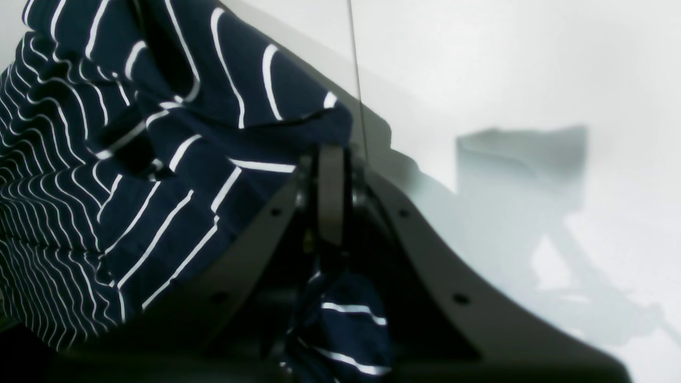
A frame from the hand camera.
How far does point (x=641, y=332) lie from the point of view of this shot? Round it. It's about 12 centimeters away.
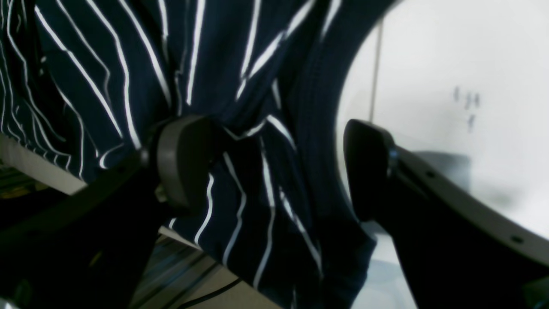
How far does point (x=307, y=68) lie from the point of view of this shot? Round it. It's about 9 centimeters away.
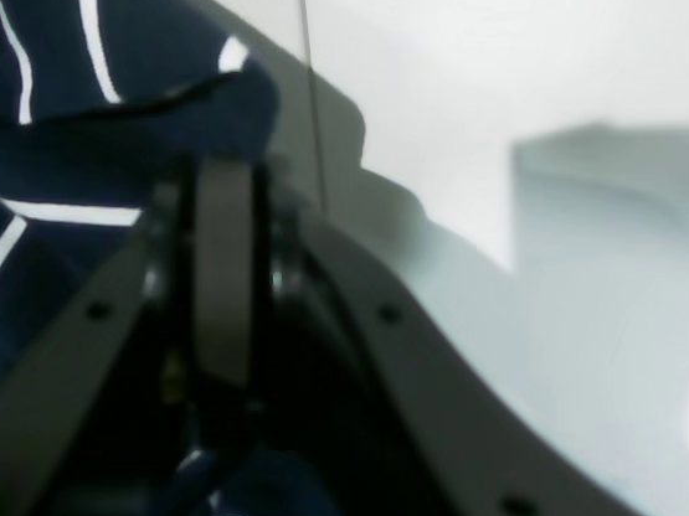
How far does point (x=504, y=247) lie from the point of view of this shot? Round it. It's about 14 centimeters away.
